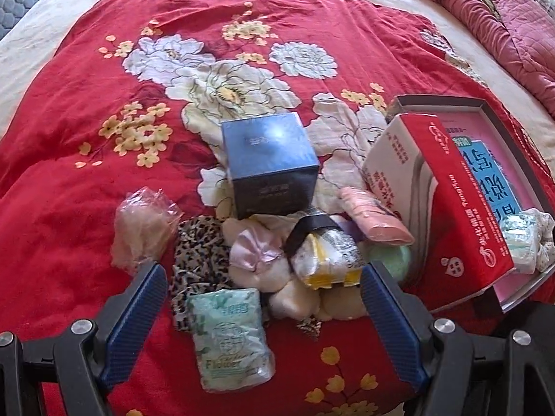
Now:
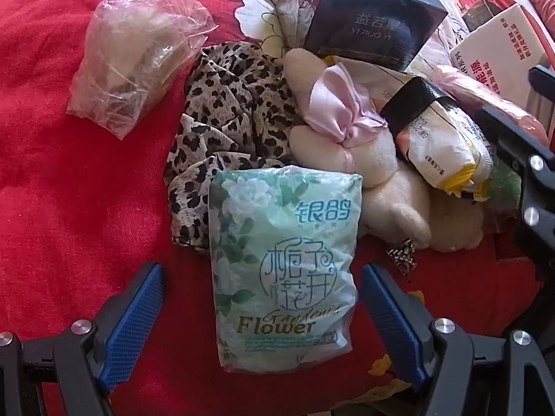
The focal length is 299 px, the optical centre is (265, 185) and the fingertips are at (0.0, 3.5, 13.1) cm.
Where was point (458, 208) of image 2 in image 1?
[343, 291]
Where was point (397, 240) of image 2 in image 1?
[301, 318]
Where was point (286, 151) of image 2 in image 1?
[227, 279]
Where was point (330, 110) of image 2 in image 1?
[241, 257]
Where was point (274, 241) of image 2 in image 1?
[214, 324]
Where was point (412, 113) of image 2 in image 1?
[297, 244]
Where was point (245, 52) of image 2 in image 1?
[203, 223]
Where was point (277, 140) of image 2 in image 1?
[223, 273]
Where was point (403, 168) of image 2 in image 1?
[294, 278]
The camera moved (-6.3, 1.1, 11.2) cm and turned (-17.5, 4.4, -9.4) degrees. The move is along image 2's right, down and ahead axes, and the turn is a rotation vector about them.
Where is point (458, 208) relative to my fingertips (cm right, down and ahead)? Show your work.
In image 1: (343, 291)
Lens distortion: too large to triangulate
Estimated depth ≈ 13.2 cm
Right of the camera ≈ 10.0 cm
Down from the camera ≈ 1.2 cm
Offset = (right, down, depth) - fingertips = (10.0, 1.2, 13.2) - (0.0, 3.5, 13.1) = (10.0, -2.3, 0.1) cm
Would closing now pinch that exact spot? no
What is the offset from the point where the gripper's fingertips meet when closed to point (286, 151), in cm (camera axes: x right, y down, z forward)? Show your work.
In image 1: (227, 279)
Lens distortion: small
Without the rotation = (227, 279) rotated by (17.5, -4.4, 9.4) degrees = (198, 177)
Disparity in x = 198 - 286 = -88 px
Pixels from centre = 198 - 265 = -67 px
Depth = (focal length * move right - pixels from centre * move ahead) / disparity = (299 * (-6.3) - (-67) * 11.2) / (-88) = (-1883.7 - (-750.4)) / (-88) = -1133.3 / (-88) = 12.9 cm
Right of the camera = (x - centre x) * depth / focal length = (286 - 265) * 12.9 / 299 = 0.9 cm
Down from the camera = (y - centre y) * depth / focal length = (151 - 185) * 12.9 / 299 = -1.5 cm
Offset = (right, down, depth) - fingertips = (0.9, -1.5, 12.9) - (0.0, 3.5, 13.1) = (0.9, -5.0, -0.2) cm
Would closing now pinch that exact spot? no
